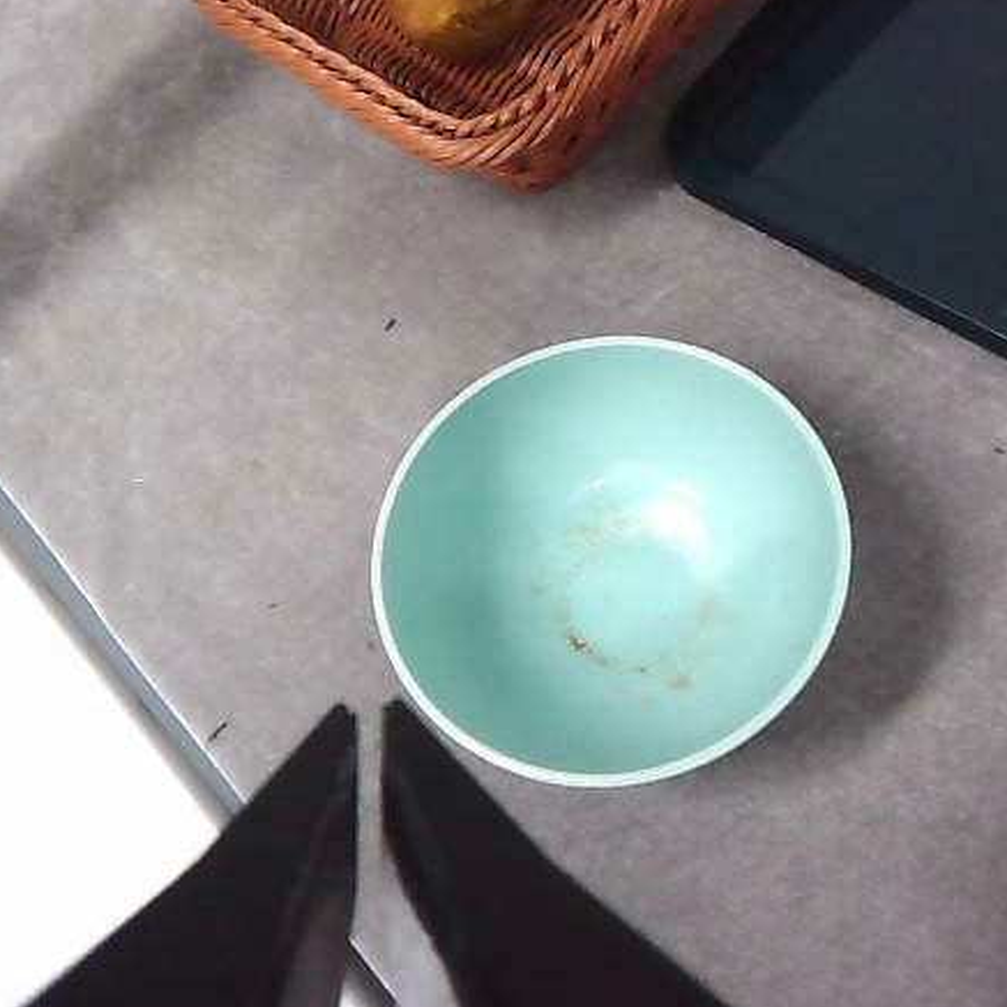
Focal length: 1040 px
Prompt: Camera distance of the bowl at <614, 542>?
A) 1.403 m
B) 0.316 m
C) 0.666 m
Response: B) 0.316 m

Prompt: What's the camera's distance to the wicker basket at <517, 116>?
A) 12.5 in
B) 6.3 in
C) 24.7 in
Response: A) 12.5 in

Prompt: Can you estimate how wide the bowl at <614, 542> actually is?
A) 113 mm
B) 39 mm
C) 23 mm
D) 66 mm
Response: A) 113 mm

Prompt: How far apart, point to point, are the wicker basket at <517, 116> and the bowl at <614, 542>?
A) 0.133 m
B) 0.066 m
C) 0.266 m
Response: A) 0.133 m

